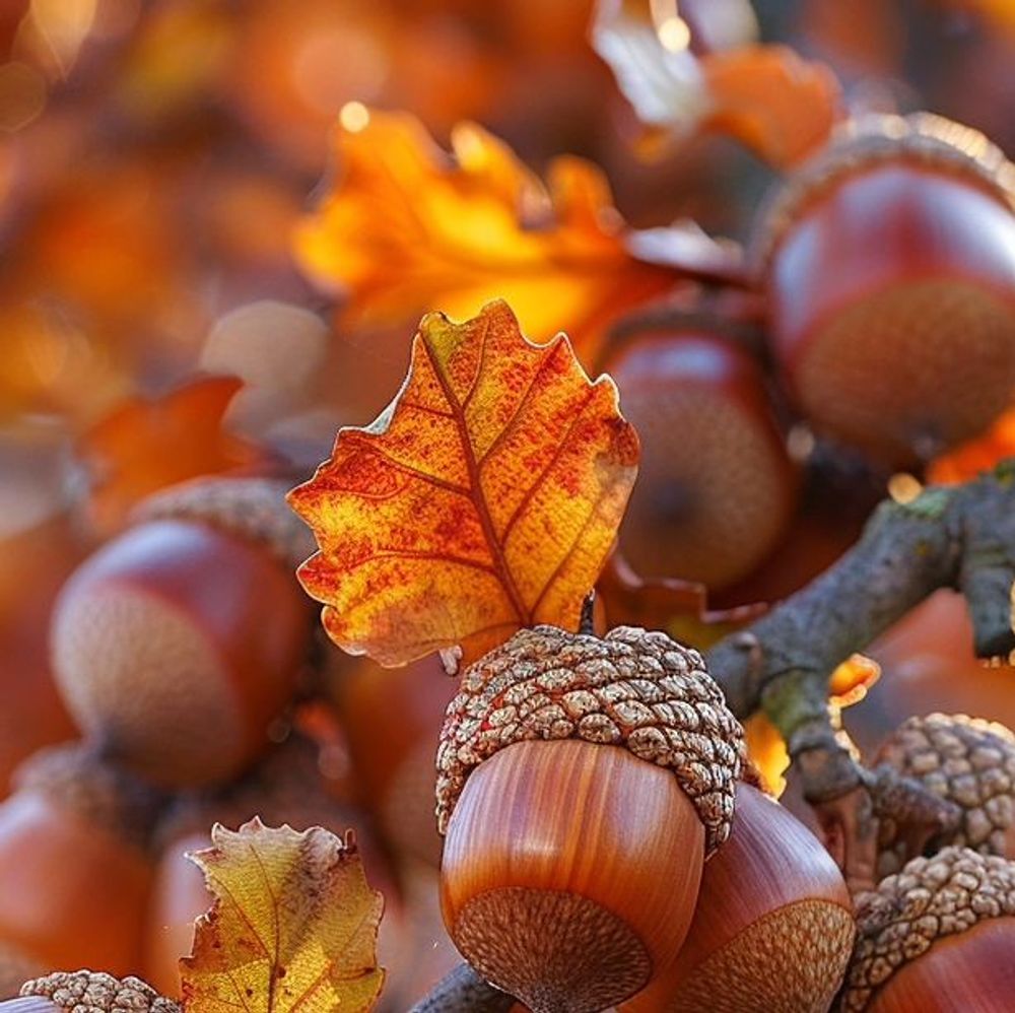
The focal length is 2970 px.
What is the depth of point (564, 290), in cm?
27.4
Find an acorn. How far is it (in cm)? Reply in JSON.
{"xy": [188, 631], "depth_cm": 24.8}
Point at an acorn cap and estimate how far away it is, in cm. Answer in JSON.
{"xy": [598, 712], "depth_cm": 18.2}
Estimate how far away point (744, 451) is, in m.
0.251
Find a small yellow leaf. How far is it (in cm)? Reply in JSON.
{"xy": [469, 497], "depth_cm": 19.1}
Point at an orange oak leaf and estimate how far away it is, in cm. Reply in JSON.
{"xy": [469, 234], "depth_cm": 27.3}
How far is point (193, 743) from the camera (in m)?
0.247
